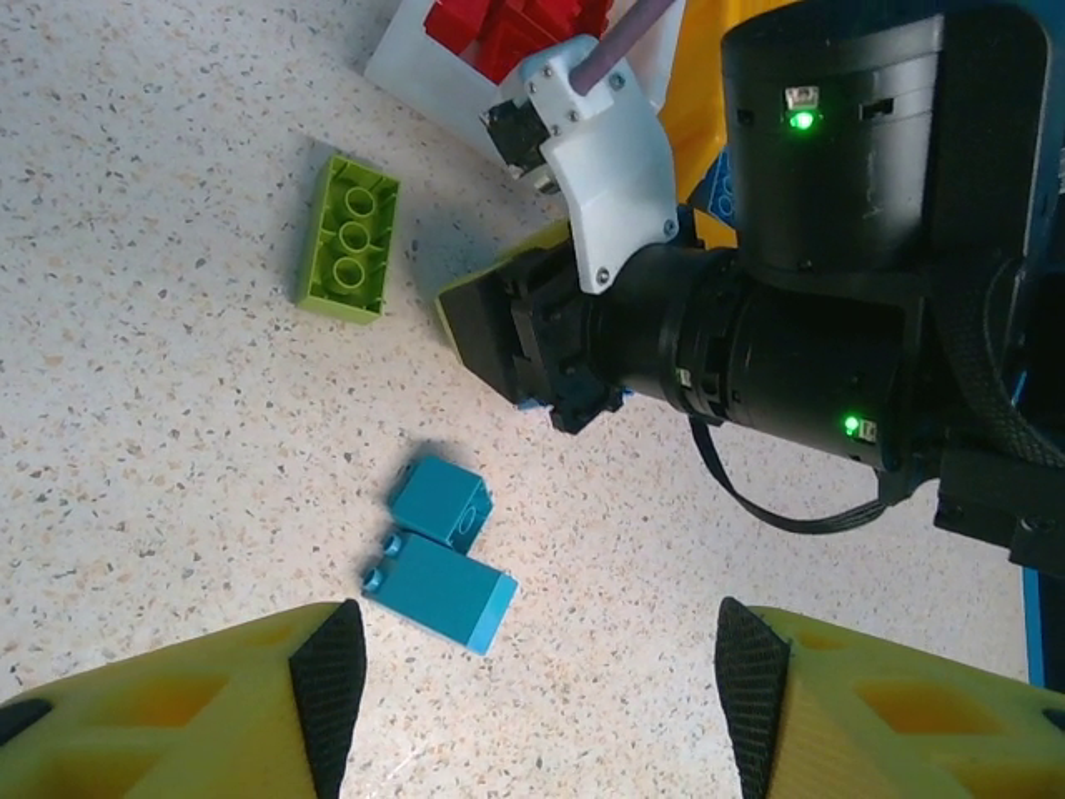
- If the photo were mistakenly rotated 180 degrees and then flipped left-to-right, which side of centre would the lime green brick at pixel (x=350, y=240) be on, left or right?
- Left
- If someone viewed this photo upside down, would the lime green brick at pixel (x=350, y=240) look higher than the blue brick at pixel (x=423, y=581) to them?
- No
